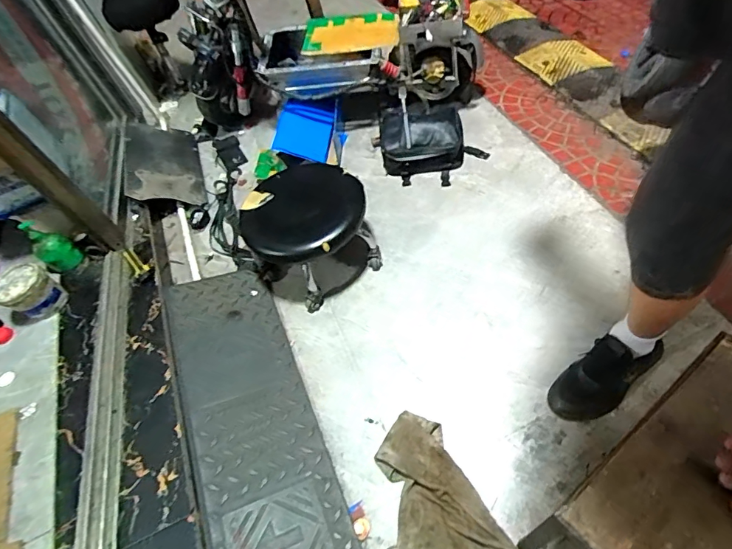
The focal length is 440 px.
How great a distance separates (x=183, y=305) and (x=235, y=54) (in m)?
0.82

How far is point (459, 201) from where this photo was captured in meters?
1.30

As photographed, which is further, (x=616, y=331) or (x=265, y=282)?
(x=265, y=282)

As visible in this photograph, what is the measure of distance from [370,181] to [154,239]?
66.1 cm

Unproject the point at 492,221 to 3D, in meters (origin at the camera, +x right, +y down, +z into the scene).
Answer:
(0.360, -0.149, 1.225)

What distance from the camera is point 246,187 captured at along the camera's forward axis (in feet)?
5.05

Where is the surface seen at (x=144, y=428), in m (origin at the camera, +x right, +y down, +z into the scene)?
(-0.472, 0.333, 1.006)

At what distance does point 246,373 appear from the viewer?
1075 millimetres

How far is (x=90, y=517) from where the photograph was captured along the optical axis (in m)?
0.93

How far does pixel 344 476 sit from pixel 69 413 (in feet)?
2.15

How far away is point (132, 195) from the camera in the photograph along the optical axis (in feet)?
4.64

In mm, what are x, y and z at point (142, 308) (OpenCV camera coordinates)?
(-574, 87, 1208)

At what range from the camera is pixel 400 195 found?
4.449 feet

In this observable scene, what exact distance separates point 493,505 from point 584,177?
0.94 metres

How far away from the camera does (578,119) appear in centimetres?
142.0

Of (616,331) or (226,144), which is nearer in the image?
(616,331)

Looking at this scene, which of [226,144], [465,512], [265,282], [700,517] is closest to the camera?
[700,517]

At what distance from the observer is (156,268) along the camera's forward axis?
1.29m

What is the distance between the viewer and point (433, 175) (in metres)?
1.36

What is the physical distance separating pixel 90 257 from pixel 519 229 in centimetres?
122.5

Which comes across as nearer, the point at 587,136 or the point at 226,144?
the point at 587,136

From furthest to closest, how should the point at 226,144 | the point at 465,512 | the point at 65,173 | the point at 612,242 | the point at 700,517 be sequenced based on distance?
the point at 226,144
the point at 65,173
the point at 612,242
the point at 465,512
the point at 700,517

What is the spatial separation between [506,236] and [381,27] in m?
0.86
